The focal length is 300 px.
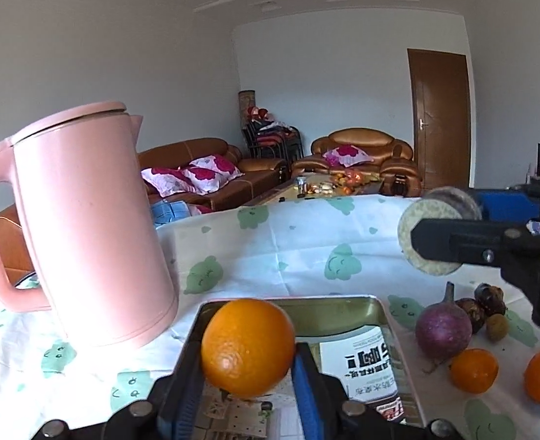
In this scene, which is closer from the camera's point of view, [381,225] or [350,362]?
[350,362]

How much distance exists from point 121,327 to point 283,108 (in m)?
4.56

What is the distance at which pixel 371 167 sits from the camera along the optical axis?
329.3 cm

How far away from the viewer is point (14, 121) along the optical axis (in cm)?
157.4

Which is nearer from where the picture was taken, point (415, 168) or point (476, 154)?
point (415, 168)

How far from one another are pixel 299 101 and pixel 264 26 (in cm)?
142.5

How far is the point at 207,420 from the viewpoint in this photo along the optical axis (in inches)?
6.59

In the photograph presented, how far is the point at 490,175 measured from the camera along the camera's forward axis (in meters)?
3.06

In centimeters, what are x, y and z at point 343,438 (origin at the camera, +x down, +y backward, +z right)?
(5.6, -6.2, 2.1)

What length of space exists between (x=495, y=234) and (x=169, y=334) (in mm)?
279

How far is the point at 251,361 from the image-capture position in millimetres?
93

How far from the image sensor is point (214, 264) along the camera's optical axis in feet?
1.23

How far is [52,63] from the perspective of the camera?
5.886ft

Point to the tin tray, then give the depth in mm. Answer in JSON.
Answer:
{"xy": [354, 315], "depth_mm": 234}

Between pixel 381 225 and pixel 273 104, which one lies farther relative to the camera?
pixel 273 104

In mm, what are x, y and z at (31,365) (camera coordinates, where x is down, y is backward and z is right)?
(138, -208, -248)

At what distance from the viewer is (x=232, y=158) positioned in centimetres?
368.6

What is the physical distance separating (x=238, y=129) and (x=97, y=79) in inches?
96.46
